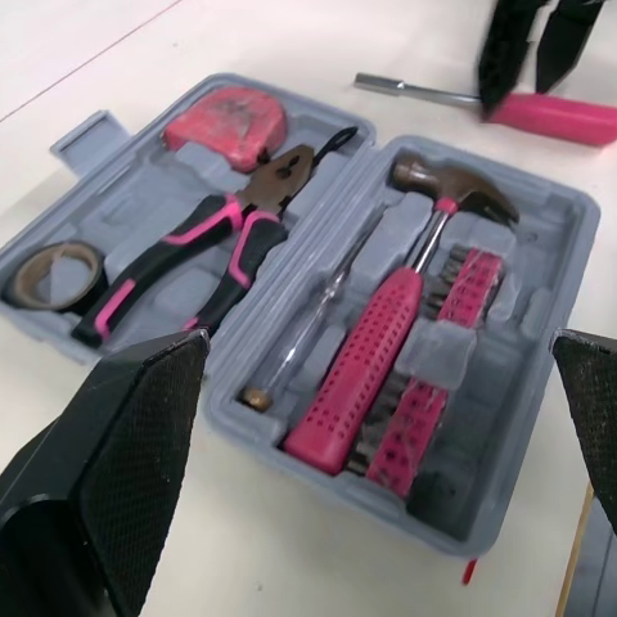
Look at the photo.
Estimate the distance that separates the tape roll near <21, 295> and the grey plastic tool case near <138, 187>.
Approximately 86 mm
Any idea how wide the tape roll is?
Approximately 43 mm
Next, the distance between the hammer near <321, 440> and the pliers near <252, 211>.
Approximately 131 mm
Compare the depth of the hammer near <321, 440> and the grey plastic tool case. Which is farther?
The grey plastic tool case
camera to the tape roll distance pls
Approximately 234 mm
